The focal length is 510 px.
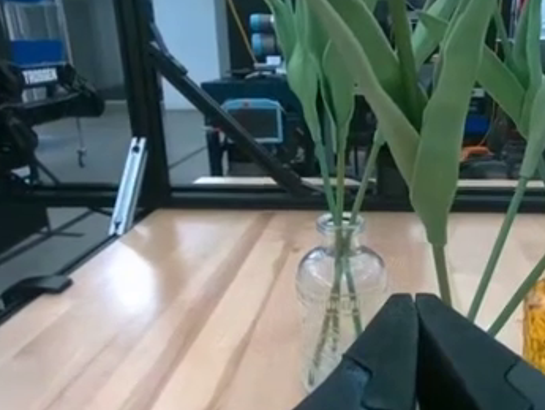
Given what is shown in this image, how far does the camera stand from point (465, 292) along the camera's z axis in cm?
47.9

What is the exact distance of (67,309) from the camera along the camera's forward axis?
0.514 meters

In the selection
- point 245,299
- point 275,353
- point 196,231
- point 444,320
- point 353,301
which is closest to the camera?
point 444,320

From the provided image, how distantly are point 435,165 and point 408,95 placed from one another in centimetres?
2.3

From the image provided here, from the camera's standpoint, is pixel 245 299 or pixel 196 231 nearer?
pixel 245 299

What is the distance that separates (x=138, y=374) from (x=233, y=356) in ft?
0.229

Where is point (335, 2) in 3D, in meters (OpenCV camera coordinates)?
(0.016, -0.051, 0.129)

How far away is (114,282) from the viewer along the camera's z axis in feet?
1.847

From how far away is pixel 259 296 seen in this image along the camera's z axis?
505mm

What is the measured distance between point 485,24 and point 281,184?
0.637 metres

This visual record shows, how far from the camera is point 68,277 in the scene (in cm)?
58.4

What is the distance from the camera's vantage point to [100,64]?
538.1 cm

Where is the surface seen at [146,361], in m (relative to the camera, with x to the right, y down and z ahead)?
(-0.096, 0.122, 0.416)

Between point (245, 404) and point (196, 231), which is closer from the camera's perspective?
point (245, 404)

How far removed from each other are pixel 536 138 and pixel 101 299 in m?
0.430

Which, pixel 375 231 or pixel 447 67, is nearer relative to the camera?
pixel 447 67

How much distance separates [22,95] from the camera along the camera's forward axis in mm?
653

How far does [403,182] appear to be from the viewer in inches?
28.29

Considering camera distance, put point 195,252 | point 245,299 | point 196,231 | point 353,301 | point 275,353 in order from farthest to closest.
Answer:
point 196,231
point 195,252
point 245,299
point 275,353
point 353,301

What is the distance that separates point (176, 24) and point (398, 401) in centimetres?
557.0

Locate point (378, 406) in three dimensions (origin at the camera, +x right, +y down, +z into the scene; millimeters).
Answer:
(12, 24, 58)

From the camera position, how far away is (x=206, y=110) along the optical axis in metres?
0.742

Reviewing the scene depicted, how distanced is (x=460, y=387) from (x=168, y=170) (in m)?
0.754
